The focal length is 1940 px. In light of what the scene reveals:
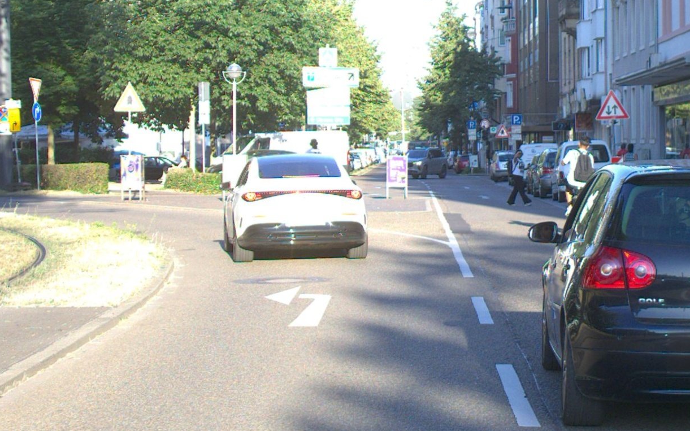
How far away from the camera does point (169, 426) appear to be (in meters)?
11.0

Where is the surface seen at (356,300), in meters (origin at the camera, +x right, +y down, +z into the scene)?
(0.12, 0.85, 19.39)

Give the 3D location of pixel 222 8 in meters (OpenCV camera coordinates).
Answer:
(-4.21, -7.08, 66.51)

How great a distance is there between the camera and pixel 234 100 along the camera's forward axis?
256 feet

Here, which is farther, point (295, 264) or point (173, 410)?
point (295, 264)

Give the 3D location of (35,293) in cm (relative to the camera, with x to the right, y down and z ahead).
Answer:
(-310, 78, 1951)

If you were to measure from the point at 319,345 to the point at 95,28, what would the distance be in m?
63.2

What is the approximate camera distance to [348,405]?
461 inches

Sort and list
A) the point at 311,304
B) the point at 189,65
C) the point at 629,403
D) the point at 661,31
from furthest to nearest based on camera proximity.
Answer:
the point at 661,31, the point at 189,65, the point at 311,304, the point at 629,403

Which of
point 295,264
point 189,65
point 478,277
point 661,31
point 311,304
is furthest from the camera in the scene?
point 661,31

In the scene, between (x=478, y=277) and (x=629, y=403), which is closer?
(x=629, y=403)

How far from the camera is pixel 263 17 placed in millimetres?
68581

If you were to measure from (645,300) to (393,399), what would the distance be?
2.70 metres

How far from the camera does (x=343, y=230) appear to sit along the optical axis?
82.9 feet

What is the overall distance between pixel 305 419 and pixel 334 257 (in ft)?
50.6

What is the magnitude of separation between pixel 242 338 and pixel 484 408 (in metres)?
4.60

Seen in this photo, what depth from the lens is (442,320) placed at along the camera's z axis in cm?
1704

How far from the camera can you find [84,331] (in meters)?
15.9

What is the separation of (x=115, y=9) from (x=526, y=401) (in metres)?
59.4

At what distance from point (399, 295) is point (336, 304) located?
1.23 m

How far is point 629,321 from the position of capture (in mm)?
9672

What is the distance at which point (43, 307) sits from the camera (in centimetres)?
1849
